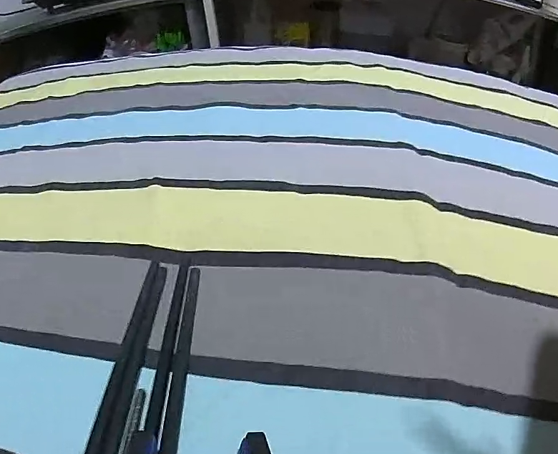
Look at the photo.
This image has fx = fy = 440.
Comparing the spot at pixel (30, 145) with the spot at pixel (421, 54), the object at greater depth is the spot at pixel (421, 54).
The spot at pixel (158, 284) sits 170 mm from the camera.
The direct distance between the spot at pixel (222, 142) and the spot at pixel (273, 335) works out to 143 mm.
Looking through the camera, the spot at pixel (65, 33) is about 1137 mm away.
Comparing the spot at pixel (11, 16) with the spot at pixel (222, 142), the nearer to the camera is the spot at pixel (222, 142).
